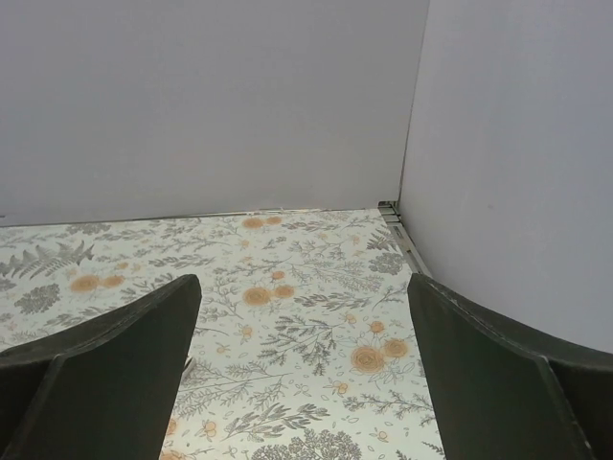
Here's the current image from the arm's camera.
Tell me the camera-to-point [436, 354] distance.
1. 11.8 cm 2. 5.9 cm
1.
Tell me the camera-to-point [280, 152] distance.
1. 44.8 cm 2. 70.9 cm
2.
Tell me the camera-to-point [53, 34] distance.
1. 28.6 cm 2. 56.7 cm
2.
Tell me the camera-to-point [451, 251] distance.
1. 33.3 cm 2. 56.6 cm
2.
